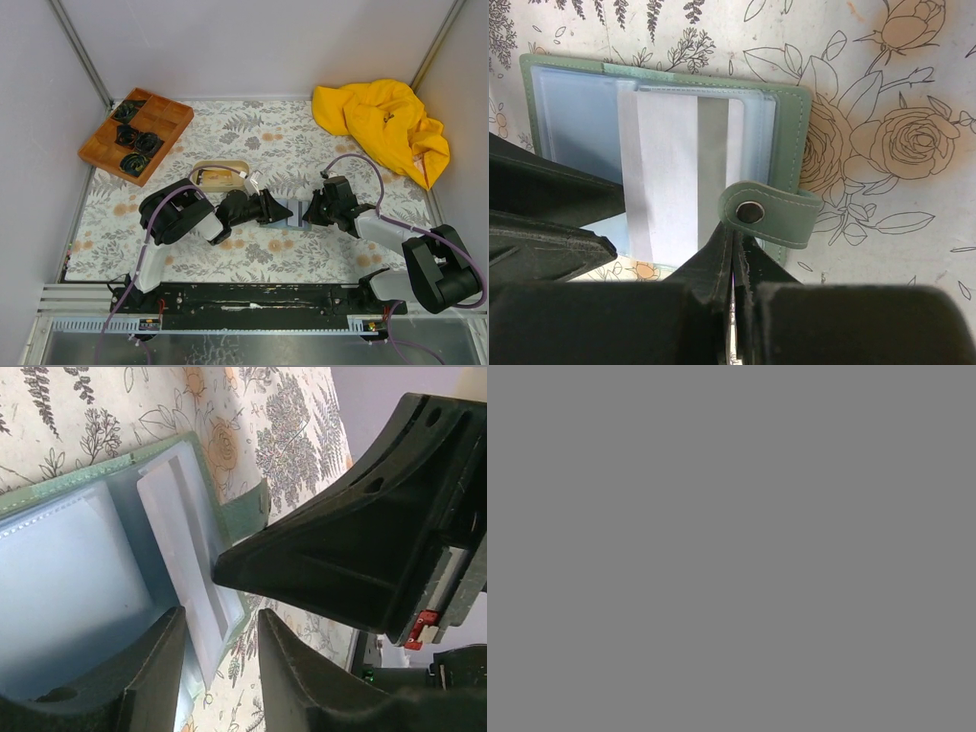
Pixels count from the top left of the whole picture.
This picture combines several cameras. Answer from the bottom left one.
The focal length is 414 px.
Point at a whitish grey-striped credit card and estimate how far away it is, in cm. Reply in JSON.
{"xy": [179, 535], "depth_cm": 16.5}
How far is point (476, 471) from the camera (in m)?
0.160
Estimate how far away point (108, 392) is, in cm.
15.6
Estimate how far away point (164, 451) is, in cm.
17.7
